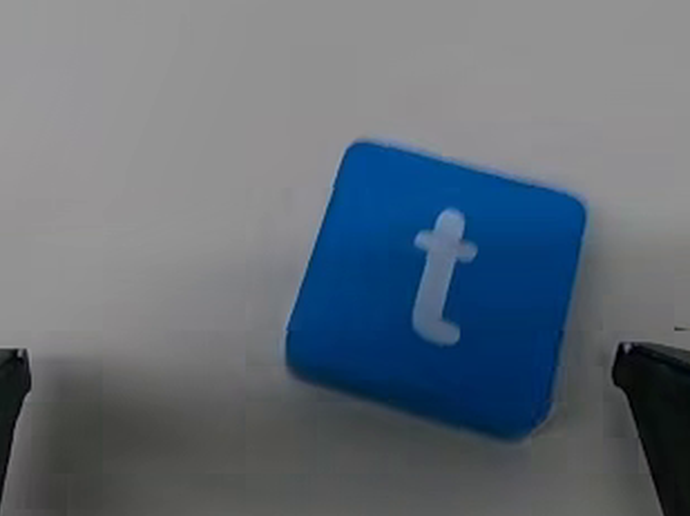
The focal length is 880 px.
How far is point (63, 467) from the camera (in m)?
0.104
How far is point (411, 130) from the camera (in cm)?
12.2
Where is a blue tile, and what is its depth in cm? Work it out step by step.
Position in the image: (432, 304)
Edges: (313, 254), (563, 323)
Size in the image = √((563 − 313)² + (323 − 254)²) = 259 px
True size ≈ 3.0 cm
Depth = focal length × true size ÷ size in the image = 880 × 3.0 ÷ 259 = 10.2 cm
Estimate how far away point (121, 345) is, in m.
0.111
